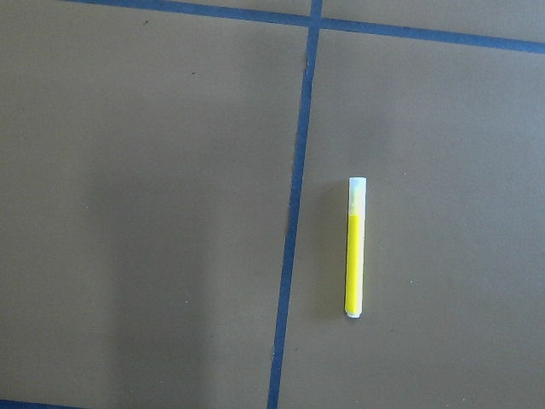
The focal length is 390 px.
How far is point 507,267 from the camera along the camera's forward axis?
382 mm

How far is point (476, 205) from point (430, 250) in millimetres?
62

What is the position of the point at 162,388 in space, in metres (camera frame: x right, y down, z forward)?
(-0.108, 0.179, 0.380)

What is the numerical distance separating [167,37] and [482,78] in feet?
0.99

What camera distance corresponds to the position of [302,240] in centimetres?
37.9

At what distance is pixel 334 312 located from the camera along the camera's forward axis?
15.00 inches

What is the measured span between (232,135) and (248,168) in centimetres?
3.5

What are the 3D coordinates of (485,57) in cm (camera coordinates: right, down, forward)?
(20.4, -14.0, 37.7)

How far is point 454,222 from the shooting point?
0.38 m

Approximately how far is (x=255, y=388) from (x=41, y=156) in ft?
0.99

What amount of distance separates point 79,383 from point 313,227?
0.27 meters

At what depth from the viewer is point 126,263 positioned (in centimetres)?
37.7

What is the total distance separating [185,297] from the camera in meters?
0.38

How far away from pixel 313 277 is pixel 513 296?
0.20m

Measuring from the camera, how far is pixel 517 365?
0.38 meters

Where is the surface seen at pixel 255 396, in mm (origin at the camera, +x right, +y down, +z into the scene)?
(-18, 188, 382)

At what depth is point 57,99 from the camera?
0.37 meters

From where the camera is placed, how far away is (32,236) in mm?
375
